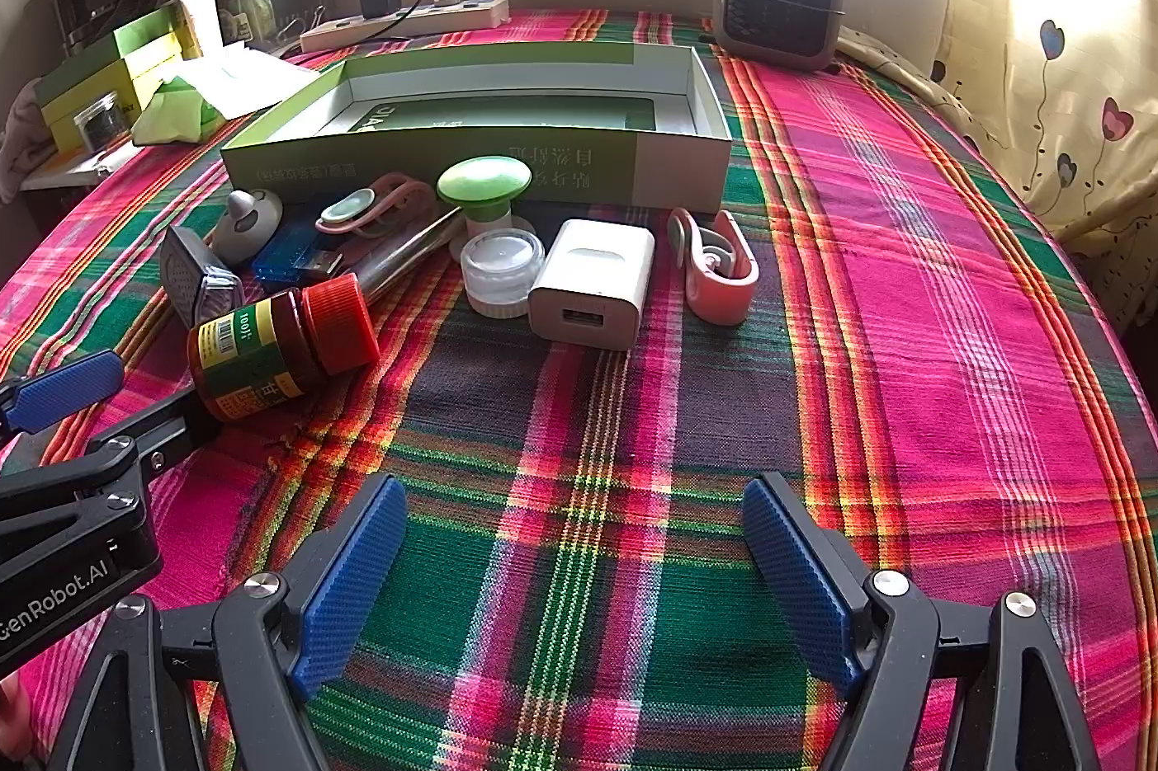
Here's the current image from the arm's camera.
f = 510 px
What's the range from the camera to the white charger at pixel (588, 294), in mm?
143 millimeters
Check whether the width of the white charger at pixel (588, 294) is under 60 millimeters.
yes
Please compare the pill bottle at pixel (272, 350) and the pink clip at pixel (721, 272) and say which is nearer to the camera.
the pill bottle
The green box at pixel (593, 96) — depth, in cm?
29.5 centimeters
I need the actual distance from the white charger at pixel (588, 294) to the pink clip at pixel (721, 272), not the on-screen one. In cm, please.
5.2 centimeters
